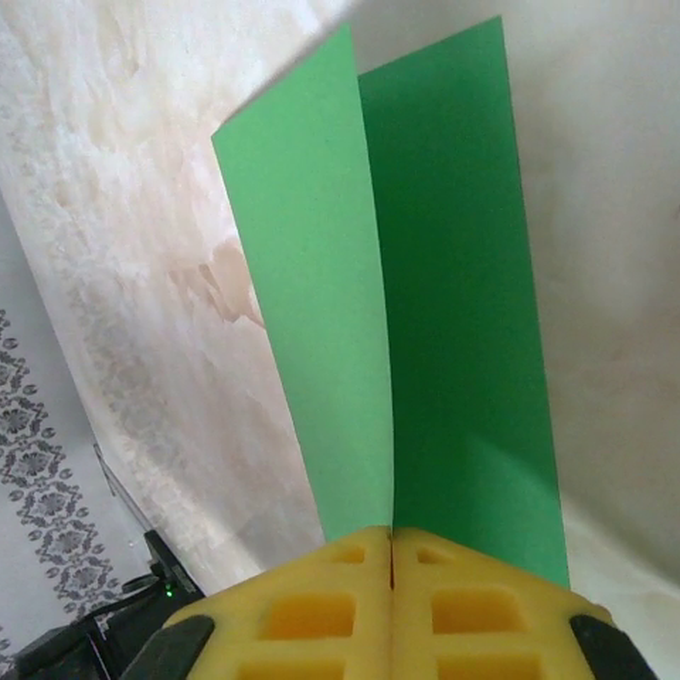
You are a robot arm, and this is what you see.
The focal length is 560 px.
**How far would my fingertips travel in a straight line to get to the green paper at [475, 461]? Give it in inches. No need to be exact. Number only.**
1

